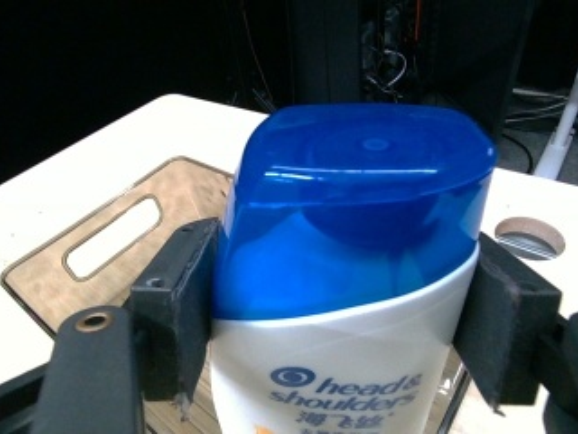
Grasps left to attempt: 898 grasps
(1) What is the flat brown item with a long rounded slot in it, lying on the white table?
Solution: It looks like a cutting board or tray with a handle slot.
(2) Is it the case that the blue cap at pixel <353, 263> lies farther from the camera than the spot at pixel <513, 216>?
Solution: no
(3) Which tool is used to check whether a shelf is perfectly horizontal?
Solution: A spirit level
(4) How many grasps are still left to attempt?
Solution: There are 898 grasps left to attempt.
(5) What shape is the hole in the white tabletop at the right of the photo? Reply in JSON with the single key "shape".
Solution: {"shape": "round"}
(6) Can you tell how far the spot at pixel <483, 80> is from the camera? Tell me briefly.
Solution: 133.6 cm or so.
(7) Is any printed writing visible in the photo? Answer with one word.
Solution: Yes
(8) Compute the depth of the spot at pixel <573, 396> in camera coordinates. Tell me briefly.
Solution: Close to 6.2 cm.
